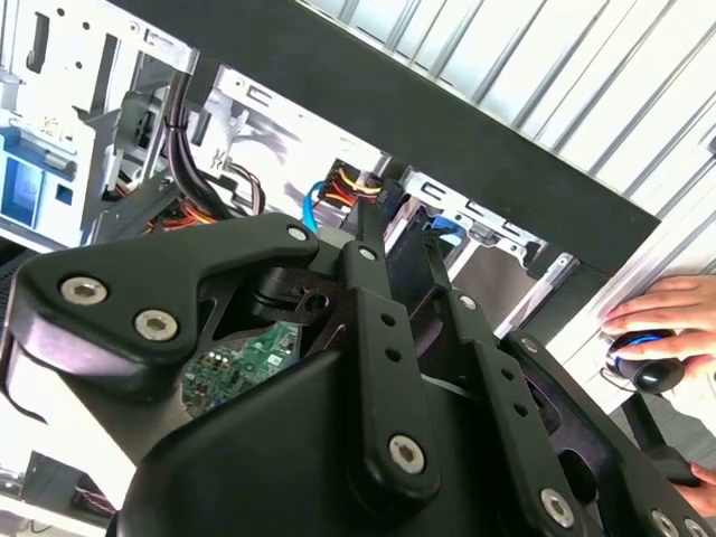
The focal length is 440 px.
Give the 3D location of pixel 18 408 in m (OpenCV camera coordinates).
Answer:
(-0.059, 0.025, 0.076)

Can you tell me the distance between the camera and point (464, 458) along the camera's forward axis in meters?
0.078

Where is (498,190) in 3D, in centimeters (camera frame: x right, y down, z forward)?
(6.7, -3.6, 20.9)

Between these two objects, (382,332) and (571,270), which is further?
(571,270)

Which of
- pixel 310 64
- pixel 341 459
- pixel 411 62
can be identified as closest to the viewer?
pixel 341 459

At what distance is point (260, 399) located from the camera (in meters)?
0.069

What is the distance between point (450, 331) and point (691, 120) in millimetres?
369

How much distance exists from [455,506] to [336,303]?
52 millimetres

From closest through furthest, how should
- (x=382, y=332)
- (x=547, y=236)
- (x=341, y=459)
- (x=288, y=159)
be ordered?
(x=341, y=459), (x=382, y=332), (x=547, y=236), (x=288, y=159)

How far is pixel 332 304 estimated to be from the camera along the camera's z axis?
4.50 inches

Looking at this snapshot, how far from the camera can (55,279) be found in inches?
2.60

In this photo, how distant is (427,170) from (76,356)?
0.170 meters

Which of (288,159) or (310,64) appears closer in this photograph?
(310,64)

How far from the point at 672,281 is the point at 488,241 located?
0.915ft

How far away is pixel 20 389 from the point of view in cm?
7.3

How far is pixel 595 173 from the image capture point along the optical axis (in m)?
0.380

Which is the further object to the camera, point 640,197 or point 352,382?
point 640,197

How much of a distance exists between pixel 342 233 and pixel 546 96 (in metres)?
0.293

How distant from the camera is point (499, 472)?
0.073 m

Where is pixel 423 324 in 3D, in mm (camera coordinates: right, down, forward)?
(20, 17, 130)

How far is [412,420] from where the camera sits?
0.230ft

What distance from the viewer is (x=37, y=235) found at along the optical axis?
242 mm

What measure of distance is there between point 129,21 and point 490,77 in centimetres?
26.2
